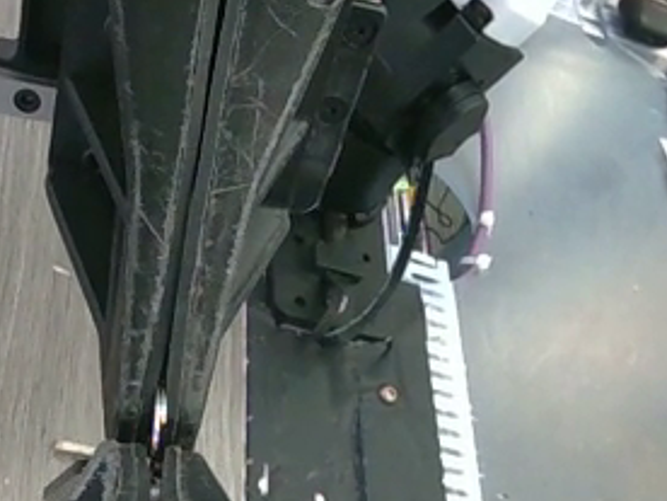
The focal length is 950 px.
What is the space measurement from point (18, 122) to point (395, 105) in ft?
0.619

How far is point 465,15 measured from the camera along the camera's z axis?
1.394 ft

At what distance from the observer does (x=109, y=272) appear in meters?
0.169

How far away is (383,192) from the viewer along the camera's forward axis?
0.519 metres

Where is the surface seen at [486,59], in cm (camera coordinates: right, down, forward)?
(6.6, -8.3, 44.5)

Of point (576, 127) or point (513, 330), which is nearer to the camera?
point (513, 330)

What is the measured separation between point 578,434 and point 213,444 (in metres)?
0.220

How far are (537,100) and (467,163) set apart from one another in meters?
0.110

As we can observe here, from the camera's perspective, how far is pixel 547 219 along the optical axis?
63.8 centimetres

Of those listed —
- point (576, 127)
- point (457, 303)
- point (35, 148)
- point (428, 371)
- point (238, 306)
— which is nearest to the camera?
point (238, 306)

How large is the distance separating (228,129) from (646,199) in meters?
0.597

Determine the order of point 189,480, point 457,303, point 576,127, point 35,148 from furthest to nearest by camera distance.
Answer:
point 576,127, point 457,303, point 35,148, point 189,480

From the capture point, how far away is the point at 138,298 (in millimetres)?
146

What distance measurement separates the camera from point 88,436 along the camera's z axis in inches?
15.52

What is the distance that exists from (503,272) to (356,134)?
6.15 inches

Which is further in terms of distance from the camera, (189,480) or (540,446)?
(540,446)

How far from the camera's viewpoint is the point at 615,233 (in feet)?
2.177

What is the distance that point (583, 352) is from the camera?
0.580 metres

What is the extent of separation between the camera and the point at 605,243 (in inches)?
25.63

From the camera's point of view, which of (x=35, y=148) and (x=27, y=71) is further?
(x=35, y=148)

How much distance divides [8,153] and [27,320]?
9.6 cm

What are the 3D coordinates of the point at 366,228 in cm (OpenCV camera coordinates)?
(1.6, -1.1, 53.7)

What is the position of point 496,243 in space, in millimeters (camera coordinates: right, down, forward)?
(96, -3, 600)
